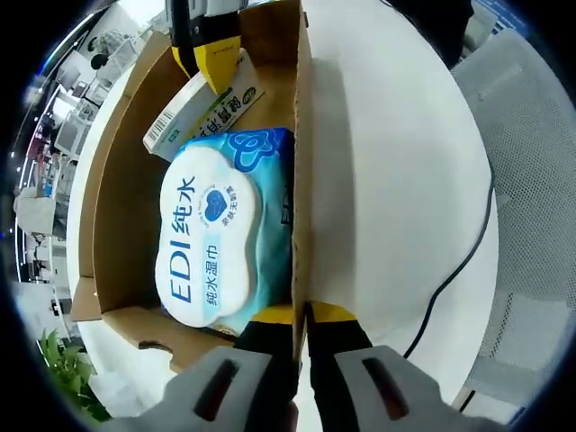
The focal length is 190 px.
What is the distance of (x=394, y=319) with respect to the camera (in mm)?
123

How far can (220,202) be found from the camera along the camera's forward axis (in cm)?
9.0

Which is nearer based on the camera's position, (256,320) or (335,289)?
(256,320)

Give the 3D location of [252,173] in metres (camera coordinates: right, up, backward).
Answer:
(-0.025, 0.024, -0.098)

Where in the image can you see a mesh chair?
(531,180)

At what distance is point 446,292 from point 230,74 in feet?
0.814

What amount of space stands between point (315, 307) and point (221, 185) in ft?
0.267

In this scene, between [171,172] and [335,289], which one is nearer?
[171,172]

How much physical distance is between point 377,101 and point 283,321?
0.195 meters

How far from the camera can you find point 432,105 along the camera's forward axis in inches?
5.44

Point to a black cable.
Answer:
(462,265)

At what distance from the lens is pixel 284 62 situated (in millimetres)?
164

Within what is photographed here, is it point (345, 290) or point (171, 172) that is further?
point (345, 290)

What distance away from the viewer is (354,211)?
0.140m

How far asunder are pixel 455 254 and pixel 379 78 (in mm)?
190

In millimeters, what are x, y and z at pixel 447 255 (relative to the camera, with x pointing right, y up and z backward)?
(124, -31, -121)

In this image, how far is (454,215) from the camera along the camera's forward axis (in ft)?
0.406

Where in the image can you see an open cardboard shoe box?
(301, 135)

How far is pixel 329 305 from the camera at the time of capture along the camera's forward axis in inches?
3.82

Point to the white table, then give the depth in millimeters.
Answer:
[387, 162], 140 millimeters

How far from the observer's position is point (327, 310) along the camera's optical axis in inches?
3.57
